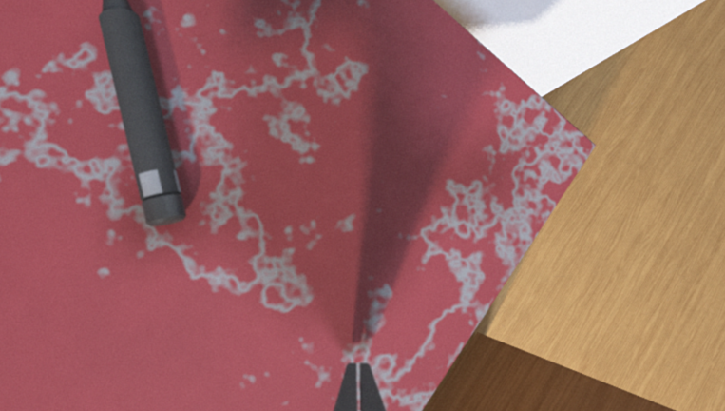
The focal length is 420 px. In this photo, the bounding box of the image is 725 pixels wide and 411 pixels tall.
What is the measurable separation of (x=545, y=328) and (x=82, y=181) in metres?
0.96

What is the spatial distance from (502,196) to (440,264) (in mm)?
37

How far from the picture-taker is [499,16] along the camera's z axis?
0.971 feet

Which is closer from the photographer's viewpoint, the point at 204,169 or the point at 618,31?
the point at 204,169

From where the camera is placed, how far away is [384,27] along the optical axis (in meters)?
0.16

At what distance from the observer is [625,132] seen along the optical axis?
3.315 ft

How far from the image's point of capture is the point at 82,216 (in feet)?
0.43

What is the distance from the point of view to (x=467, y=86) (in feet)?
0.54

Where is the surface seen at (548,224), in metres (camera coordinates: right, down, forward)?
(0.419, 0.042, 0.942)

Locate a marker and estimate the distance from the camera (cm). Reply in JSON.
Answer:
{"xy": [140, 109], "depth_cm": 12.8}

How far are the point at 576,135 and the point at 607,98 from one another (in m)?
1.00

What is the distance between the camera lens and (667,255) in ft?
3.27

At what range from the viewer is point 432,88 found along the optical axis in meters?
0.16

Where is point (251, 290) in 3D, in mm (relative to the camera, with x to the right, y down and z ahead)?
(-37, 28, 140)

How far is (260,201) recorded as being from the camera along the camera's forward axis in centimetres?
14.3

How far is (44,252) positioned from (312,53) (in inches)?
4.25

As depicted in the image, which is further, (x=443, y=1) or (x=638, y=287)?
(x=638, y=287)

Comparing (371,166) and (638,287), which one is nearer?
(371,166)
